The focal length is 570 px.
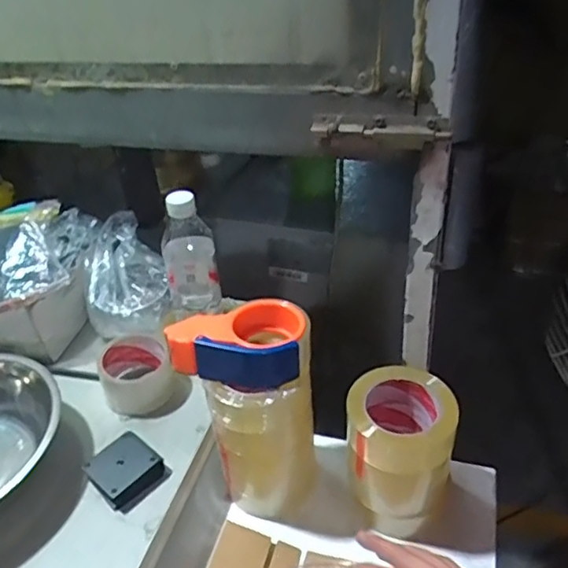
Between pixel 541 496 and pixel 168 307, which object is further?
pixel 541 496

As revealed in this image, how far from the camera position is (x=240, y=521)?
658 mm

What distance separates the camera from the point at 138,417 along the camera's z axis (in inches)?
27.41

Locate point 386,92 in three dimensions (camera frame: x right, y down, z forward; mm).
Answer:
(114, -212, 630)

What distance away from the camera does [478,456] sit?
1.308 m

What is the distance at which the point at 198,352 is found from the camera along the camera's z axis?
57.5 centimetres

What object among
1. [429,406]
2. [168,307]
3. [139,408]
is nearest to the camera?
[429,406]

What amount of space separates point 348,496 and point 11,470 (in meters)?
0.400

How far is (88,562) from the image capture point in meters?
0.556

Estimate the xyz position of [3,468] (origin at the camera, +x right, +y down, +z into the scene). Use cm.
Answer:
(-33.1, 21.8, 67.2)

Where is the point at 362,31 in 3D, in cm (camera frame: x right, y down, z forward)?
(8.3, -27.0, 60.7)

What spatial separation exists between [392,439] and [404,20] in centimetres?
43.2

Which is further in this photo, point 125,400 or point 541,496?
point 541,496

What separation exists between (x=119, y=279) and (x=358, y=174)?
1.543 ft

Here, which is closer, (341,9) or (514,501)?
(341,9)

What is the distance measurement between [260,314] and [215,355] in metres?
0.069

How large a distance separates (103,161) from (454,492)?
3.159 feet

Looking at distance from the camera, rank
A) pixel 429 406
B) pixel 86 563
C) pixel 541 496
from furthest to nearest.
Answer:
pixel 541 496 → pixel 429 406 → pixel 86 563

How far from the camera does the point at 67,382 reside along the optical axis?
0.746m

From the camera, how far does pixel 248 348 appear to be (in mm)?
564

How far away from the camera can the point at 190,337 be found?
1.899 ft

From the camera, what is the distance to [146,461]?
620mm

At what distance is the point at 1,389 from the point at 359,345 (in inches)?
24.21
